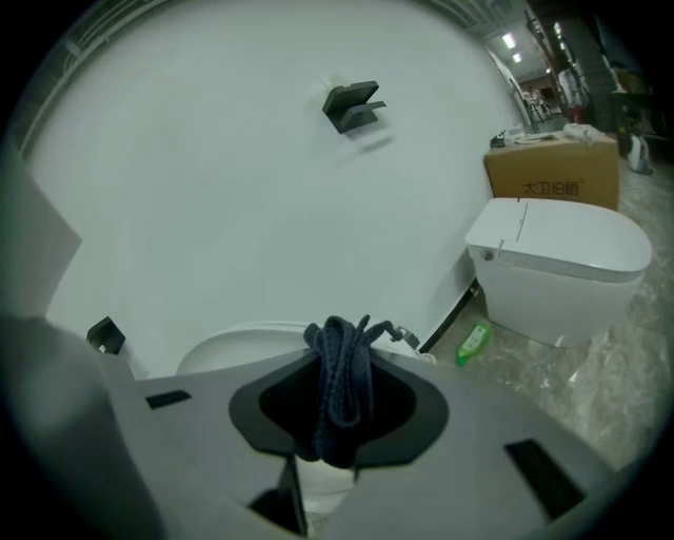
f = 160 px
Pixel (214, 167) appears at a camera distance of 0.299 m.
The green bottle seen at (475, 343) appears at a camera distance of 0.577 m.
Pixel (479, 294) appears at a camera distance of 0.766 m.
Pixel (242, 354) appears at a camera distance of 0.136 m.
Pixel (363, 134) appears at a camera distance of 0.412 m.
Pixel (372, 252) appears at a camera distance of 0.499 m.
